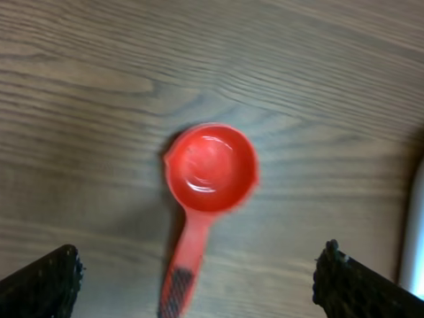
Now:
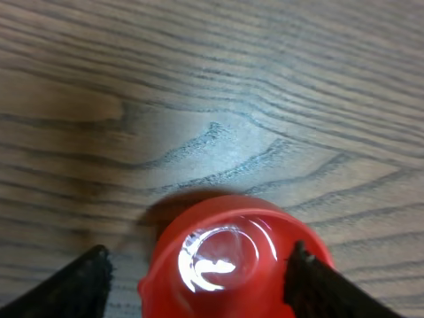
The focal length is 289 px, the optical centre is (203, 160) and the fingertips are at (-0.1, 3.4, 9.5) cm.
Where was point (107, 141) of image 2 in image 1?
[146, 102]
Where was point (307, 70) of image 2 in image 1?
[250, 67]
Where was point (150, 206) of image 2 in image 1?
[168, 136]
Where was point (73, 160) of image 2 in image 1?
[129, 111]
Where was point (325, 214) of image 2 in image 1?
[262, 145]
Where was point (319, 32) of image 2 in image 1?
[256, 48]
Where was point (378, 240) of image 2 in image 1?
[293, 161]
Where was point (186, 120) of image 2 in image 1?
[186, 92]
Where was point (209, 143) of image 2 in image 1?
[198, 105]
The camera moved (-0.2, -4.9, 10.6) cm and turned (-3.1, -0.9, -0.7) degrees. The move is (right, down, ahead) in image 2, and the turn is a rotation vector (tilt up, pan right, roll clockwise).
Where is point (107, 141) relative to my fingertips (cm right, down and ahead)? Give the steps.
Match in image 1: (146, 102)
Lens distortion: small
With the camera's turn undone = (146, 102) rotated by (3.1, 0.9, 0.7) degrees = (151, 85)
Disparity in y = 85 - 141 = -56 px
Pixels from centre = 85 - 160 = -75 px
Depth = (focal length × move down - pixels from centre × move ahead) / disparity = (289 × (-4.9) - (-75) × 10.6) / (-56) = (-1416.1 - (-795)) / (-56) = -621.1 / (-56) = 11.1 cm
Right of the camera = (x - centre x) × depth / focal length = (107 - 203) × 11.1 / 289 = -3.7 cm
Down from the camera = (y - centre y) × depth / focal length = (141 - 160) × 11.1 / 289 = -0.7 cm
Offset = (right, down, depth) - fingertips = (-3.7, -0.7, 11.1) - (-0.1, 3.4, 9.5) = (-3.6, -4.1, 1.6) cm
Would the fingertips close on that exact spot? no
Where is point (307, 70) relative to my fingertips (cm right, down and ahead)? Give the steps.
Match in image 1: (250, 67)
Lens distortion: small
With the camera's turn undone = (250, 67) rotated by (3.1, 0.9, 0.7) degrees = (257, 50)
Disparity in x = 257 - 307 = -50 px
Pixels from centre = 257 - 203 = 54 px
Depth = (focal length × move right - pixels from centre × move ahead) / disparity = (289 × (-0.2) - 54 × 10.6) / (-50) = (-57.8 - 572.4) / (-50) = -630.2 / (-50) = 12.6 cm
Right of the camera = (x - centre x) × depth / focal length = (307 - 203) × 12.6 / 289 = 4.5 cm
Down from the camera = (y - centre y) × depth / focal length = (70 - 160) × 12.6 / 289 = -3.9 cm
Offset = (right, down, depth) - fingertips = (4.5, -3.9, 12.6) - (-0.1, 3.4, 9.5) = (4.6, -7.3, 3.1) cm
Would the fingertips close on that exact spot? no
